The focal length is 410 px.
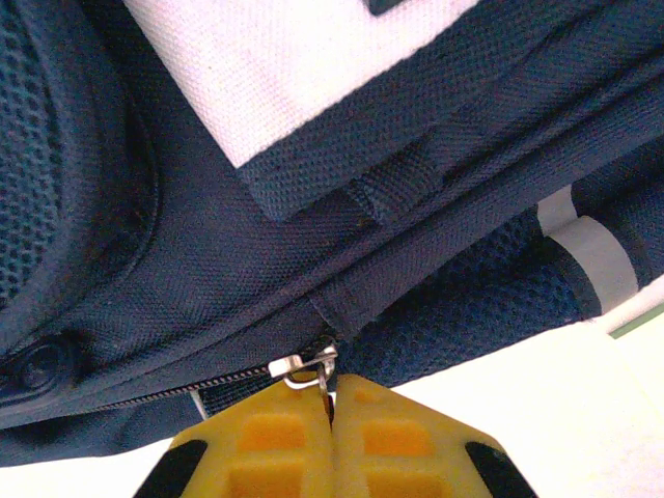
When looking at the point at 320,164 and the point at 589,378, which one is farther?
the point at 589,378

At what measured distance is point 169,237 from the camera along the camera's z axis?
82 millimetres

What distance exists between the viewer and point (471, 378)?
0.173 meters

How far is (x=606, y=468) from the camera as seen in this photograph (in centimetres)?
18.2

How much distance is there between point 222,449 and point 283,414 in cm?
1.4

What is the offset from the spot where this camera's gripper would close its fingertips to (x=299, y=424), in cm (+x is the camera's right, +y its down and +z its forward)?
(-0.7, -0.3, -2.4)

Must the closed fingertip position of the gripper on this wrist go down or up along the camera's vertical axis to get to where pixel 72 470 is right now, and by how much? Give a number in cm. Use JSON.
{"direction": "down", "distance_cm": 7.4}

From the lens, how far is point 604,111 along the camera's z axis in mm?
82

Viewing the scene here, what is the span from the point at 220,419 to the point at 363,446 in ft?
0.082

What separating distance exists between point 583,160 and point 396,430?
6.7 cm

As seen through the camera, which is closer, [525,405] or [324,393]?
[324,393]

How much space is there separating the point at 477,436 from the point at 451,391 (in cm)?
11.8

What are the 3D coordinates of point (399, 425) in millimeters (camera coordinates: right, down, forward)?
(12, 31, 71)

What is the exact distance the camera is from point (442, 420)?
70 millimetres

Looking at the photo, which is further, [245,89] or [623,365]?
[623,365]

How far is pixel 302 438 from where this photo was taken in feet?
0.233

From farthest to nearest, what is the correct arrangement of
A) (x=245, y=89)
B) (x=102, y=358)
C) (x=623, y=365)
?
1. (x=623, y=365)
2. (x=102, y=358)
3. (x=245, y=89)

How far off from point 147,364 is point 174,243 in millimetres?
27

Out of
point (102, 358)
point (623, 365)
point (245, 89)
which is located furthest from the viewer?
point (623, 365)

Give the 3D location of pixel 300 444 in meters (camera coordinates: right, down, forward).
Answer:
(-0.005, 0.035, 0.072)

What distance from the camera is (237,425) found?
6.8 centimetres

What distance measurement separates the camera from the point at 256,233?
80 mm

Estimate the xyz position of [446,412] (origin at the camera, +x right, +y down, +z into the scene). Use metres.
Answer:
(0.051, 0.072, 0.178)

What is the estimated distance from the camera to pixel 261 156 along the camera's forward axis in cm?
7.1

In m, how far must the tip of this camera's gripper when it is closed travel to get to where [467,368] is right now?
0.098

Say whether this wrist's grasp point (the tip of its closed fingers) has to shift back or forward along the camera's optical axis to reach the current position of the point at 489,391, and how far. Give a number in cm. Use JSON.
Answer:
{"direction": "forward", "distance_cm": 8.1}

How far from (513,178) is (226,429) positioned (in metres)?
0.072
